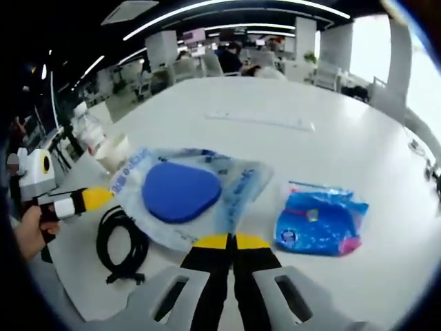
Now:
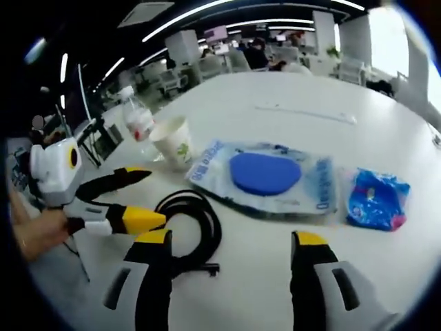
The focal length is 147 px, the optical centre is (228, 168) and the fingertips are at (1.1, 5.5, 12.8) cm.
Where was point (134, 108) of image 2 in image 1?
[87, 125]
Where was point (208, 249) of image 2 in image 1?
[137, 261]
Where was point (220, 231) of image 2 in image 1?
[147, 244]
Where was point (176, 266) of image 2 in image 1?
[113, 272]
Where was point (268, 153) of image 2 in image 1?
[190, 162]
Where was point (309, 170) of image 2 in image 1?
[229, 187]
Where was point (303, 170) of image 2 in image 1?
[223, 187]
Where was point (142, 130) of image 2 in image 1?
[93, 146]
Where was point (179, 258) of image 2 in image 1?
[115, 266]
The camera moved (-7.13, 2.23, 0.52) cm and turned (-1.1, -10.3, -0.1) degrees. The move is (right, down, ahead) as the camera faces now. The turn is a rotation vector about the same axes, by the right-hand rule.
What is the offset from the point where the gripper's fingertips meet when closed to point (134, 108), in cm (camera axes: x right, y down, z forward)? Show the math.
In image 1: (87, 125)
Lens distortion: too large to triangulate
Depth by eye ≈ 21.5 cm
Right of the camera ≈ -17.6 cm
Down from the camera ≈ -11.2 cm
From the fingertips = (right, down, depth) - fingertips = (-17.6, -11.2, 21.5) - (1.1, 5.5, 12.8) = (-18.7, -16.7, 8.7) cm
Between the fingers? no
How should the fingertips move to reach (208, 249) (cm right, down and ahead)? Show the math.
In image 1: (137, 261)
Lens distortion: too large to triangulate
Depth by eye ≈ 14.9 cm
Right of the camera ≈ -2.3 cm
Down from the camera ≈ 9.4 cm
From the fingertips = (right, down, depth) - fingertips = (-2.3, 9.4, 14.9) - (1.1, 5.5, 12.8) = (-3.4, 3.9, 2.1) cm
Between the fingers? no
